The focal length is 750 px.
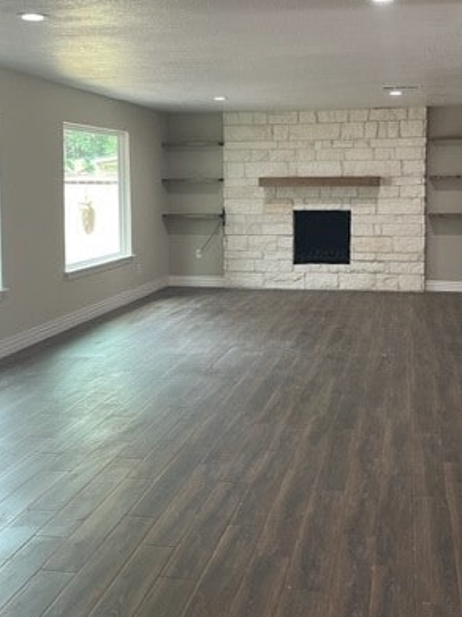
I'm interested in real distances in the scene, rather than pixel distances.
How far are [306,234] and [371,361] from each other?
4002 millimetres

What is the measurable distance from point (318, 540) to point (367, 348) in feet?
11.1

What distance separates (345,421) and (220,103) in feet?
16.8

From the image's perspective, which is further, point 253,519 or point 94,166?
point 94,166

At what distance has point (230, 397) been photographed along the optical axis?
15.9 ft

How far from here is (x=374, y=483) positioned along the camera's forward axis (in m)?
3.46

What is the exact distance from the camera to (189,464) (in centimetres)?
373

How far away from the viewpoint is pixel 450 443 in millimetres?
3925

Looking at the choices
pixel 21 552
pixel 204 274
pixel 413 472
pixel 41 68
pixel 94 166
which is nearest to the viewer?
pixel 21 552

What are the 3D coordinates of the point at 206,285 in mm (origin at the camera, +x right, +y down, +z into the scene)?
(-318, -306, 9839)

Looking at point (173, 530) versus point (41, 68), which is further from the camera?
point (41, 68)

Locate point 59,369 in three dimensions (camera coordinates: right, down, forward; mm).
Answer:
(-1252, 436, 5620)

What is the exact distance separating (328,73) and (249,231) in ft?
12.1

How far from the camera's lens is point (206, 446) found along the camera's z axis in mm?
3961

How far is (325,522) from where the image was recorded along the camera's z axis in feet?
10.1

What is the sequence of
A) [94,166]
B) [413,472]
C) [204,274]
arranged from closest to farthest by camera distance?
1. [413,472]
2. [94,166]
3. [204,274]

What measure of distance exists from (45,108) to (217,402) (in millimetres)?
3274

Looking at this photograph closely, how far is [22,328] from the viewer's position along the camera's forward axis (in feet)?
20.8

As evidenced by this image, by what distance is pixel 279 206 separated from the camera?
31.0 ft

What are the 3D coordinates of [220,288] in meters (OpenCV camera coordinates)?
(-0.13, -0.26, 9.64)

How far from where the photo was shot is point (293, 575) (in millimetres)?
2694

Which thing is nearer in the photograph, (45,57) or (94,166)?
(45,57)

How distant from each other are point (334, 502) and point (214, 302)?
5.40m
